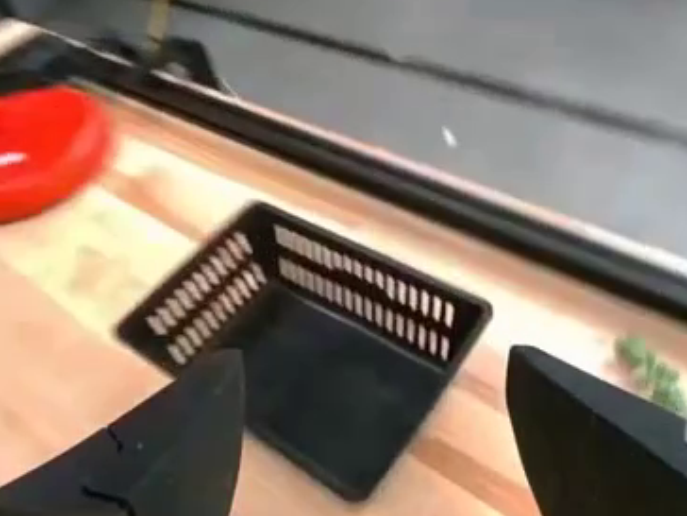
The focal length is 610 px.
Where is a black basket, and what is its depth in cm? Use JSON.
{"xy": [353, 331], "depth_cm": 35.6}
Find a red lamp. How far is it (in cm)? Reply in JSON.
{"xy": [21, 142], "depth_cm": 48.8}
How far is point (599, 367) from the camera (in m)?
0.318
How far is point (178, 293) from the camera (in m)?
0.334
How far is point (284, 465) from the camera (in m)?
0.306
